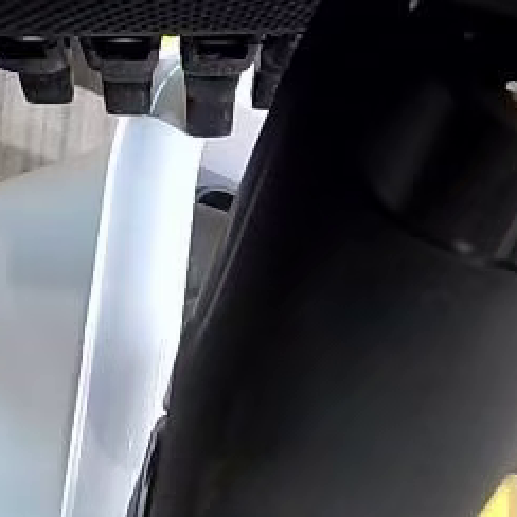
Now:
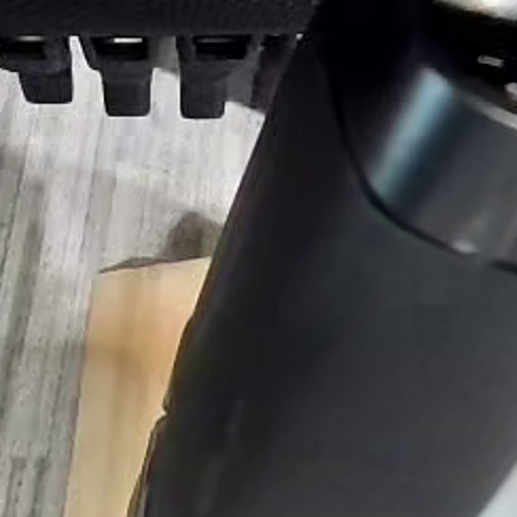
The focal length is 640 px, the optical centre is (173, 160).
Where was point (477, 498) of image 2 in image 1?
on the gripper
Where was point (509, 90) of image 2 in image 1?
on the gripper
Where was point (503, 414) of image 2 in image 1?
on the gripper
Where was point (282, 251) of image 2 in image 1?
on the gripper
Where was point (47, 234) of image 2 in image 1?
out of view
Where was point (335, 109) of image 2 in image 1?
on the gripper
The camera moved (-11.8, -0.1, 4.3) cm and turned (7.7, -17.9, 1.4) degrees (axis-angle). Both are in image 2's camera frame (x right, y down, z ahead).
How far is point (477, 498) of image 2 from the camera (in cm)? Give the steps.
Same point in image 1: it moves with the camera, so can't triangulate
Depth ≈ 8.6 cm
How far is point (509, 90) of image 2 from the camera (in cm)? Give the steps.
Same point in image 1: it moves with the camera, so can't triangulate
Depth ≈ 6.5 cm
